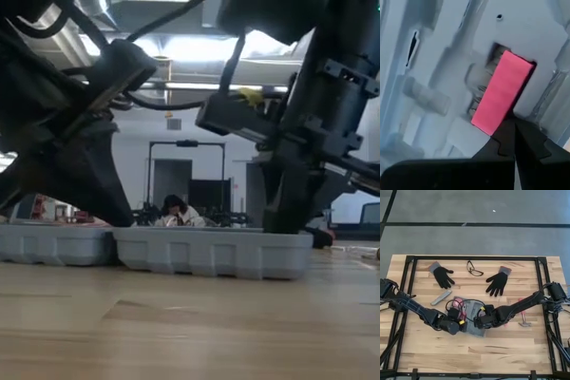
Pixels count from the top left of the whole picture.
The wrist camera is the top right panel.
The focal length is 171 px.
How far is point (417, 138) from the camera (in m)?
0.129
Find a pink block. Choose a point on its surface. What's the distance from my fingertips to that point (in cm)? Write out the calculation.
Where the fingertips would meet: pixel (517, 124), depth ≈ 10.9 cm
Pink block: pixel (501, 91), depth ≈ 9.4 cm
Forward = object depth - fingertip depth = 9.4 - 10.9 = -1.5 cm
Right of the fingertips ≈ -1.0 cm
Down from the fingertips ≈ -2.1 cm
Distance = sqrt(forward^2 + right^2 + down^2) = sqrt((-1.5)^2 + (-1.0)^2 + (-2.1)^2) = 2.8 cm
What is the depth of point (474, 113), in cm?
10.2
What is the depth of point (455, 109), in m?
0.114
